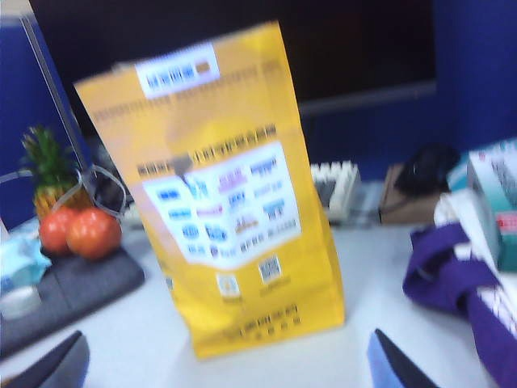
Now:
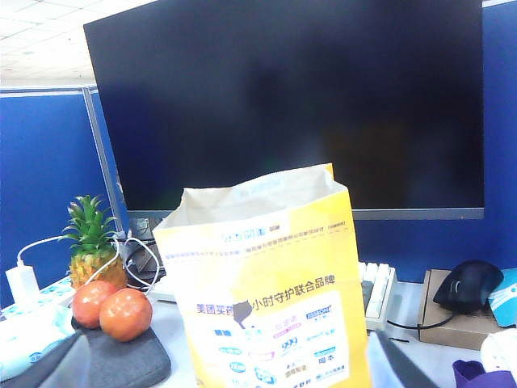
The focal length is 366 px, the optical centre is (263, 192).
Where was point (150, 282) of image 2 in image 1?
[119, 210]
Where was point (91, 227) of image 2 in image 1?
[49, 159]
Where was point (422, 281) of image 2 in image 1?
[384, 178]
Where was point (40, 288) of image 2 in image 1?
[8, 228]
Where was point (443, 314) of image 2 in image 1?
[403, 198]
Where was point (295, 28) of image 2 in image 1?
out of view
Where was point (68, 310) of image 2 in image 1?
[36, 241]
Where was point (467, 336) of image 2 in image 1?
[425, 213]
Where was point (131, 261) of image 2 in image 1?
[99, 196]
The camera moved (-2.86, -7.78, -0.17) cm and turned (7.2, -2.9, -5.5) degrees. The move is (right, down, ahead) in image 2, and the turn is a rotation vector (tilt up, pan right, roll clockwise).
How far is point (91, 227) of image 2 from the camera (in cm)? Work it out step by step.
Same point in image 1: (49, 159)
Lens distortion: small
Without the rotation = (49, 159) rotated by (-7.2, 2.9, 5.5) degrees = (76, 187)
Shift in y = 187 - 227 = -40 px
Pixels from centre = 187 - 192 = -5 px
Depth = (focal length · move down - pixels from centre · move ahead) / shift = (366 · (-7.78) - (-5) · (-0.17)) / (-40) = (-2847.48 - 0.85) / (-40) = -2848.33 / (-40) = 71.2 cm
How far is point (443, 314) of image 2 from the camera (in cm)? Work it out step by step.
Same point in image 1: (403, 198)
Lens distortion: small
Without the rotation = (403, 198) rotated by (-7.2, 2.9, 5.5) degrees = (423, 260)
Shift in y = 260 - 314 = -54 px
Pixels from centre = 260 - 192 = 68 px
Depth = (focal length · move down - pixels from centre · move ahead) / shift = (366 · (-7.78) - 68 · (-0.17)) / (-54) = (-2847.48 - (-11.56)) / (-54) = -2835.92 / (-54) = 52.5 cm
